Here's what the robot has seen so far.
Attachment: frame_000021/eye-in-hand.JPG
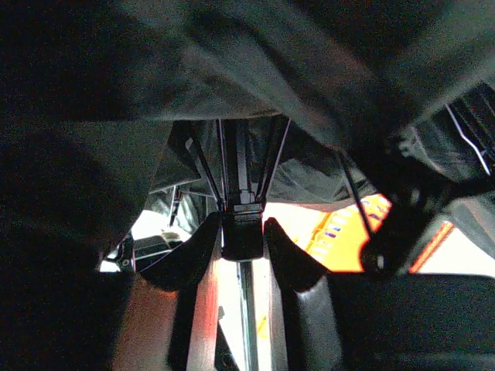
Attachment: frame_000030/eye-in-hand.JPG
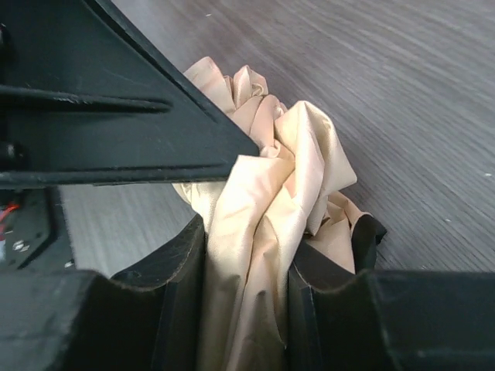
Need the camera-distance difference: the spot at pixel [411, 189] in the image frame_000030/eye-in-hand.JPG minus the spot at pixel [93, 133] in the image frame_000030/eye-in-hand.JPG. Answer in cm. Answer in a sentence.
I'd say 5.6 centimeters.
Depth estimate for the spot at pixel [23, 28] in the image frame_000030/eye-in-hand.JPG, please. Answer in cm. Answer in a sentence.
It's 8.3 centimeters away.
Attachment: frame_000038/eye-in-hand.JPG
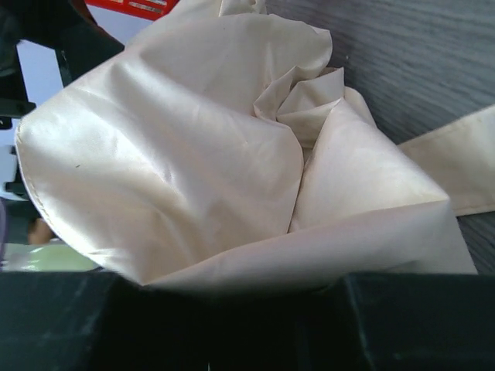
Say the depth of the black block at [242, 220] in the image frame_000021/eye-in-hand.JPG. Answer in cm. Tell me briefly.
14.7 centimeters.
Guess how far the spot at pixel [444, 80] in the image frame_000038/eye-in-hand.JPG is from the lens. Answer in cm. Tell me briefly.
Maybe 10.6 centimeters.
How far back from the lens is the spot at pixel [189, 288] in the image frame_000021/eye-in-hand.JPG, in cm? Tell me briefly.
About 6.5 centimeters from the camera.
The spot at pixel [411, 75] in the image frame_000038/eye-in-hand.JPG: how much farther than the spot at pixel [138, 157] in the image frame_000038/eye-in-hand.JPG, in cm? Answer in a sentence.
The spot at pixel [411, 75] in the image frame_000038/eye-in-hand.JPG is farther by 2.9 centimeters.
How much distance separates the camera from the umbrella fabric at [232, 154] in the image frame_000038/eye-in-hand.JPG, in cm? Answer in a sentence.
It's about 10.4 centimeters away.
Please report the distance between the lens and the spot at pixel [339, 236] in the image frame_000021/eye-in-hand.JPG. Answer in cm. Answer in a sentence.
I'd say 49.5 centimeters.
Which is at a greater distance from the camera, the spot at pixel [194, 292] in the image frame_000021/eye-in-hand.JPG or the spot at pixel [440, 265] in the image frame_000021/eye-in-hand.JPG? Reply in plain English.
The spot at pixel [440, 265] in the image frame_000021/eye-in-hand.JPG, I'd say.
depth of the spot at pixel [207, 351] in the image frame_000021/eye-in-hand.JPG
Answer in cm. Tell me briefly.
Estimated at 9.3 centimeters.
